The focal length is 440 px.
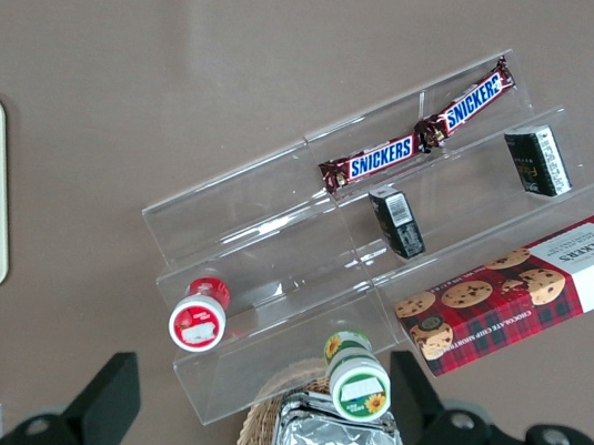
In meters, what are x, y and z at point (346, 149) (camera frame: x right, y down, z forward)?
(0.066, -0.097, 0.577)

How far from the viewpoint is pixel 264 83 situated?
1.832 ft

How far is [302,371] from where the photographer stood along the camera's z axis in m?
0.531

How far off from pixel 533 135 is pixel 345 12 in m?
0.270

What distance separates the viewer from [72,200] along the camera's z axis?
57.1 centimetres

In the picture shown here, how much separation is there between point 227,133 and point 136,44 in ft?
0.510

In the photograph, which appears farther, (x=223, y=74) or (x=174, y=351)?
(x=174, y=351)

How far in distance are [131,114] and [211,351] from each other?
0.310 m

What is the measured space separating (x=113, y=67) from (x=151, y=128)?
87 millimetres

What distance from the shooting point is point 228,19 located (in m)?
0.544

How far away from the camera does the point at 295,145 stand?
571 mm

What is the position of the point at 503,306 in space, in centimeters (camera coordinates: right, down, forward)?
(17.5, 7.1, 37.8)

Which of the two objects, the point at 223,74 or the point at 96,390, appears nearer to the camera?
the point at 96,390

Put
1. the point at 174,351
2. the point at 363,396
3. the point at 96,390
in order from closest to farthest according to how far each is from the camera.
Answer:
the point at 96,390 → the point at 363,396 → the point at 174,351

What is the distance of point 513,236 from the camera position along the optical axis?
518 mm

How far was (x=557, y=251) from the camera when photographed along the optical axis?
41.3 cm

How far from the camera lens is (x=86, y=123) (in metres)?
0.556

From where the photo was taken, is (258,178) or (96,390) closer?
(96,390)

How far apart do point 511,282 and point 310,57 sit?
13.99 inches

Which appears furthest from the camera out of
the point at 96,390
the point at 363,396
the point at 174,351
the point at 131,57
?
the point at 174,351

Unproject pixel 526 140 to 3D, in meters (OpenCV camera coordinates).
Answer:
(0.246, -0.088, 0.472)

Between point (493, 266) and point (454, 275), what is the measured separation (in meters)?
0.067

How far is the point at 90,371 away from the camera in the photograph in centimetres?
61.0
